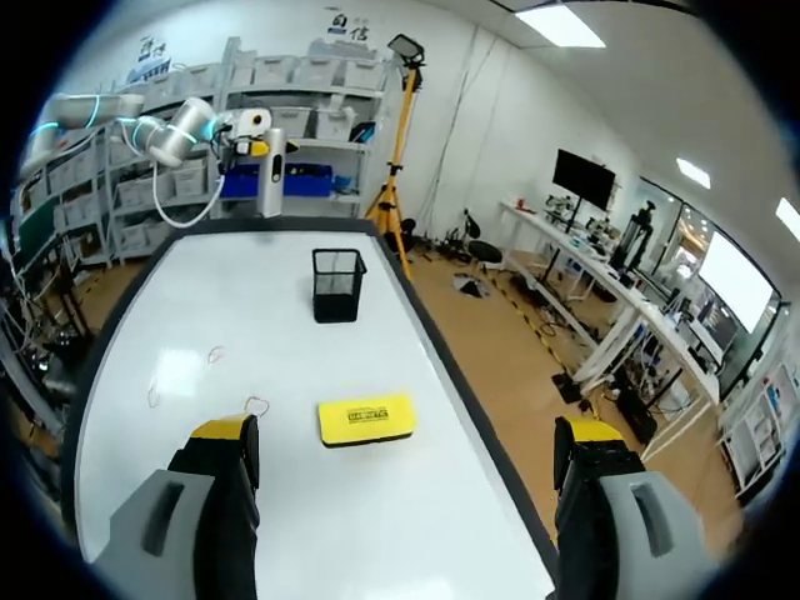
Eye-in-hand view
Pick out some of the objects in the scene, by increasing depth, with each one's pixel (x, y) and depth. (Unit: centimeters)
- yellow whiteboard eraser: [386, 418]; 27.8 cm
- black mesh pen holder: [338, 273]; 36.4 cm
- white storage bin: [293, 121]; 137.0 cm
- white storage bin: [333, 125]; 146.1 cm
- black computer monitor: [593, 183]; 161.3 cm
- yellow tripod: [384, 210]; 183.4 cm
- black office chair: [481, 253]; 193.0 cm

